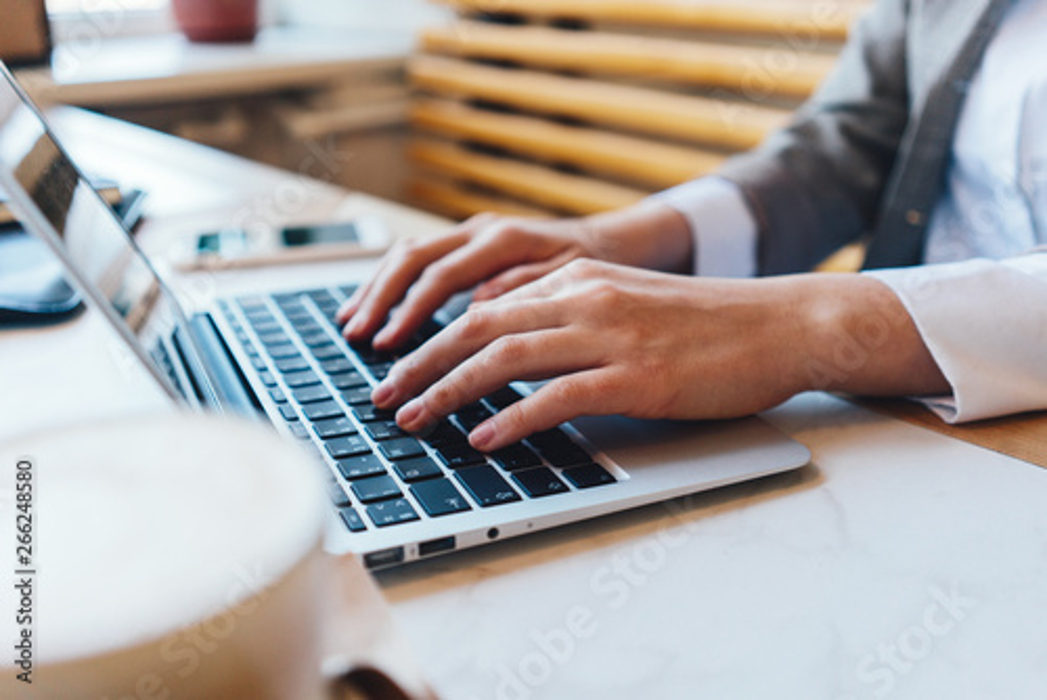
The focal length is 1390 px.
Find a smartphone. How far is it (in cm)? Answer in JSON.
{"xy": [287, 244], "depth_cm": 98.8}
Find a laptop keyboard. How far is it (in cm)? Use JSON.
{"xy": [375, 439], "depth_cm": 67.5}
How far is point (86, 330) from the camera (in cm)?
81.5
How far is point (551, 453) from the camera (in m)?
0.667
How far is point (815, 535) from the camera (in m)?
0.629
